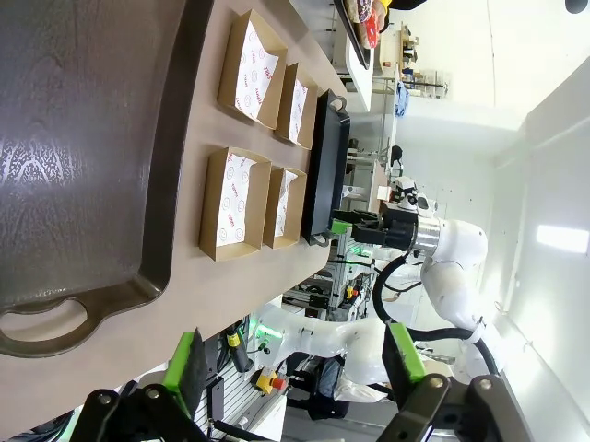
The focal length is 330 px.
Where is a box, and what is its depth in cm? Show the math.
Position in the image: (259, 179)
Edges: (228, 259), (241, 149)
Span in the image = sqrt((241 - 228)^2 + (259 - 149)^2) = 111 px
True span: about 15.6 cm
Distance from the camera = focal length * true span / span in the image = 330 * 15.6 / 111 = 46.4 cm
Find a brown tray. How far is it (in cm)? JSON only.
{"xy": [97, 74], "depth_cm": 22.2}
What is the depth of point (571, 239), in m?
2.212
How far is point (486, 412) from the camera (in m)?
0.077
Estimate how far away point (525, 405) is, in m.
2.228
